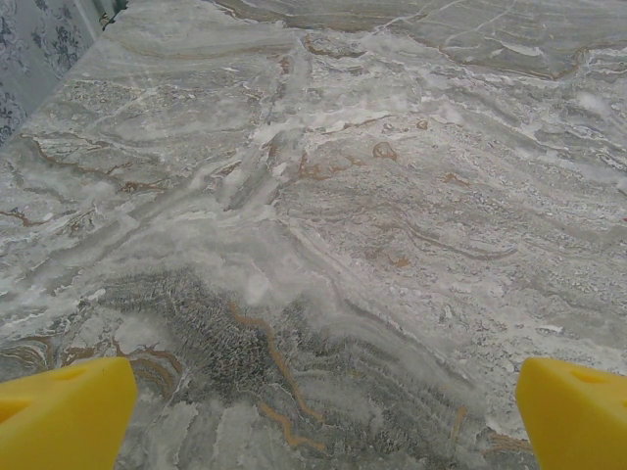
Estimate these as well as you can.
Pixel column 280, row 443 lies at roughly 136 millimeters from the camera.
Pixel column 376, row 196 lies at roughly 203 millimeters from the camera.
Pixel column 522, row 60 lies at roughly 274 millimeters from the camera.
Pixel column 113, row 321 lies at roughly 167 millimeters from the camera.
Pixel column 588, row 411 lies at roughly 69 millimeters from the camera.
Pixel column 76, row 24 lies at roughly 378 millimeters from the camera.
